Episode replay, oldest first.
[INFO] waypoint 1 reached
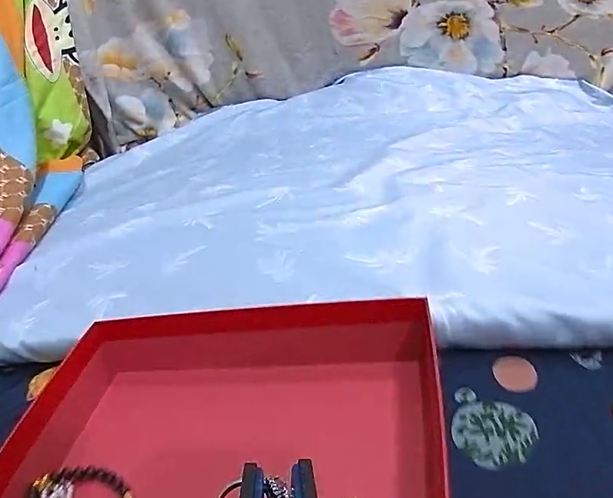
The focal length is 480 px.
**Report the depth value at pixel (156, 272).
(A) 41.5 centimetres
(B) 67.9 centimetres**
A

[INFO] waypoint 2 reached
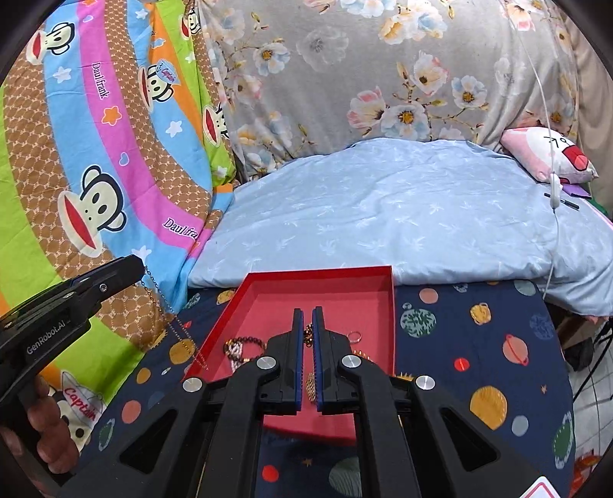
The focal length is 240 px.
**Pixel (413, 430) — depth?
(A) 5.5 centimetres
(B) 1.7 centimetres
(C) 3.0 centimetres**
A

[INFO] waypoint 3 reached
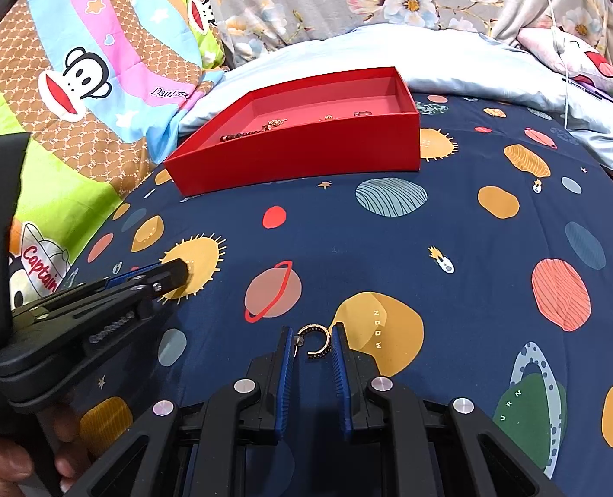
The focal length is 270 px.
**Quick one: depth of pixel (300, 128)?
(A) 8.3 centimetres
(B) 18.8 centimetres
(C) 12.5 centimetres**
B

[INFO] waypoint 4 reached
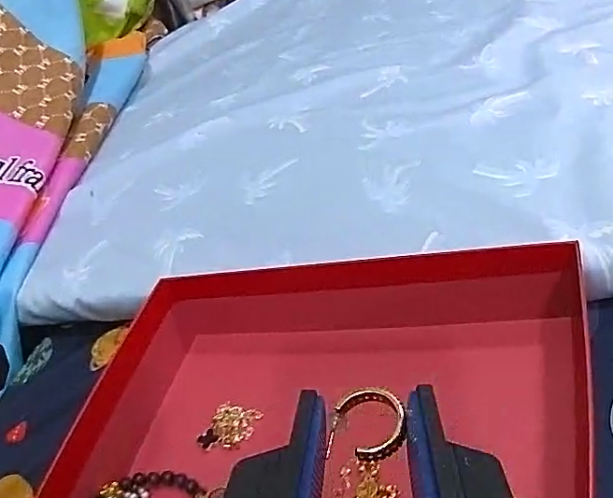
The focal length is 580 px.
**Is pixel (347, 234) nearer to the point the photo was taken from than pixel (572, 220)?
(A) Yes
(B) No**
B

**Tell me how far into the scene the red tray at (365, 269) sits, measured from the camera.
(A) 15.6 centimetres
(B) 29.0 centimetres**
B

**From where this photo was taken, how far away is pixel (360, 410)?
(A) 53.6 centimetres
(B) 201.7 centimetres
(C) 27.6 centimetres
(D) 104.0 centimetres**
C

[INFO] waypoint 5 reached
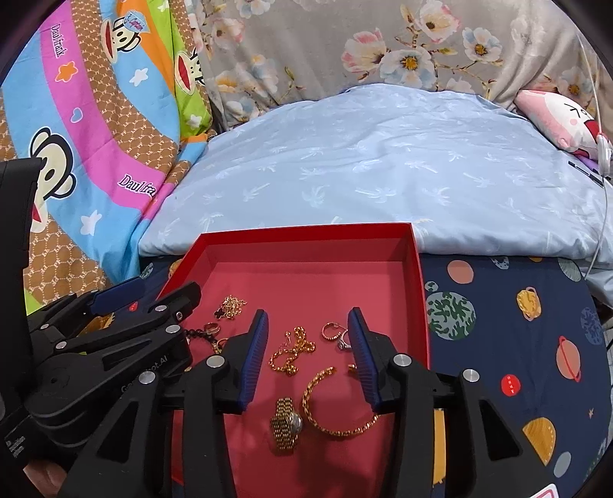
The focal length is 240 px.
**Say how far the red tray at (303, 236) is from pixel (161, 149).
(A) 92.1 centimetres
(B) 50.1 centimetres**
B

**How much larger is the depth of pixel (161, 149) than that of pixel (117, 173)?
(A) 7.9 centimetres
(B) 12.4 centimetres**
A

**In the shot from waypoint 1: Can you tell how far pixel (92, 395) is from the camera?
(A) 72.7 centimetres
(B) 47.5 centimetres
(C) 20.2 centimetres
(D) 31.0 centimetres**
D

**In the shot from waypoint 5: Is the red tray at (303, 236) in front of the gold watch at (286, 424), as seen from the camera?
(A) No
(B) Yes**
A

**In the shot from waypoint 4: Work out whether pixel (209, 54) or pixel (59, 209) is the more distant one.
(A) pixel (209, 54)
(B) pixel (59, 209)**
A

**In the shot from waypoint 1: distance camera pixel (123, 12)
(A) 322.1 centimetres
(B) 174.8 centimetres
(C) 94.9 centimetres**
C

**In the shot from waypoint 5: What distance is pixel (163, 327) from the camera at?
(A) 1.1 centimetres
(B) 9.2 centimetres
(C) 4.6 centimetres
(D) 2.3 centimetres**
B

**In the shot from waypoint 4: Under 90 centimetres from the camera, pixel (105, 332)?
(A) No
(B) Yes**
B

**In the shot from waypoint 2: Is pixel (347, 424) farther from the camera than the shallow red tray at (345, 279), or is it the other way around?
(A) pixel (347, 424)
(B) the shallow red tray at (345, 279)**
B

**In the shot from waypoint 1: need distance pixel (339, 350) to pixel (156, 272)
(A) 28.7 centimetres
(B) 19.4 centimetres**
B

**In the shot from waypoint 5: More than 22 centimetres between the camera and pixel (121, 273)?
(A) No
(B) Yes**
B

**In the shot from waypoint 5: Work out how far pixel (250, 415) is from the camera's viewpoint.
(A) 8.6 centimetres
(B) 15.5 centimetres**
B

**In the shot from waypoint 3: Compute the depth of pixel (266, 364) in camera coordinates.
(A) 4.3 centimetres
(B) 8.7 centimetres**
B

